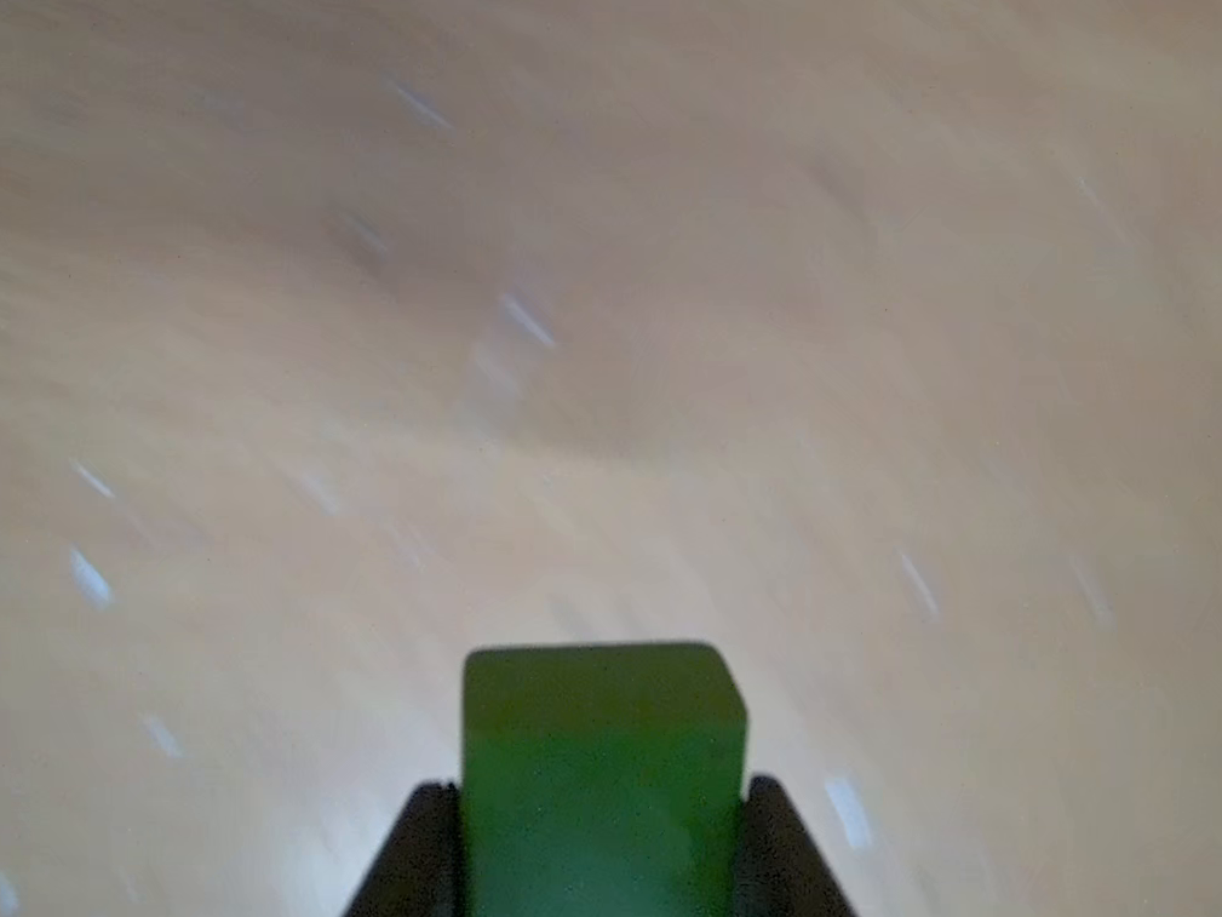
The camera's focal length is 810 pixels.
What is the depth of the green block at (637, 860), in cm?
8.2
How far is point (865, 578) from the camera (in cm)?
20.3
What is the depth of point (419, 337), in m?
0.188
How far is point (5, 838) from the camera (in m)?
0.183
